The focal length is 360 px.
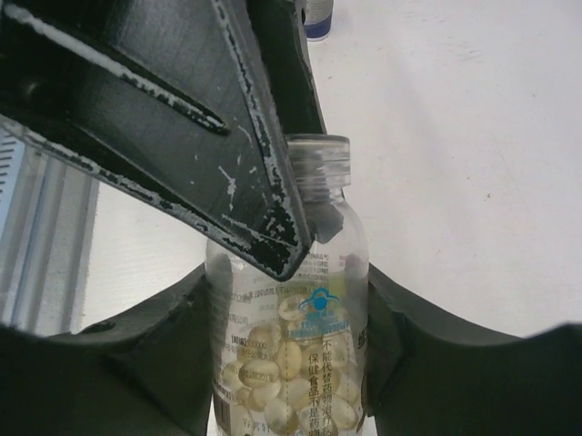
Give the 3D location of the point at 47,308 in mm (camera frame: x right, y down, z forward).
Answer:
(-221, 80, 317)

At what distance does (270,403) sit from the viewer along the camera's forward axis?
0.09 m

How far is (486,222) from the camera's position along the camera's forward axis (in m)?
0.36

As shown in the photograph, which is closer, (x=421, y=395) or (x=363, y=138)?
(x=421, y=395)

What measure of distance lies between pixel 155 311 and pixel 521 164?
0.43 m

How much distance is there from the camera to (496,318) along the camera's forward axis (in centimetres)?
31.4

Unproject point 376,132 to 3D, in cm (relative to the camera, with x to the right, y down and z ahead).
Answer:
(9.7, -10.3, 41.2)

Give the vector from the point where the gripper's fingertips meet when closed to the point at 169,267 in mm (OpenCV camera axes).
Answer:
(-114, 27, 183)

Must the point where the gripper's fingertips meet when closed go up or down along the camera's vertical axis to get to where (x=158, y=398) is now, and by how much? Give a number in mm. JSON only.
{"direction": "down", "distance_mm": 19}

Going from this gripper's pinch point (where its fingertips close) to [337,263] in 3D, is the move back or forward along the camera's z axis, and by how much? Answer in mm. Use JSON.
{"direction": "back", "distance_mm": 53}

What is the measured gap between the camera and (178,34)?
0.241 ft

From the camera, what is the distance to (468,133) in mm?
413

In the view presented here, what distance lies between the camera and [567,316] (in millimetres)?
315

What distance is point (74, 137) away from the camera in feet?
0.26

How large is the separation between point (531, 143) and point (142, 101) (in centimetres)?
45.8

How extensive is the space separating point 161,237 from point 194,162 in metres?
0.29

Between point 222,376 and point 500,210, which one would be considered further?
point 500,210

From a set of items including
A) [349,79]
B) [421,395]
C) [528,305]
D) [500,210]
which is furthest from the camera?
[349,79]

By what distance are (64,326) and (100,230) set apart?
0.09 meters

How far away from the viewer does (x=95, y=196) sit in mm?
369

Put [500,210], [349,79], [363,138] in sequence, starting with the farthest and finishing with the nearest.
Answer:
1. [349,79]
2. [363,138]
3. [500,210]

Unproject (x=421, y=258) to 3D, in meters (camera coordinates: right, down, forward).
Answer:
(0.124, 0.036, 0.340)

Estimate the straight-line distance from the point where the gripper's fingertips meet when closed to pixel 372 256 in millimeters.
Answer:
206

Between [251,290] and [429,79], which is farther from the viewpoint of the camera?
[429,79]

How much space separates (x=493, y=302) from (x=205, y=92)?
0.33 m

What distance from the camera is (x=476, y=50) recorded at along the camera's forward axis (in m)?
0.48

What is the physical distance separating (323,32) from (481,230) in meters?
0.33
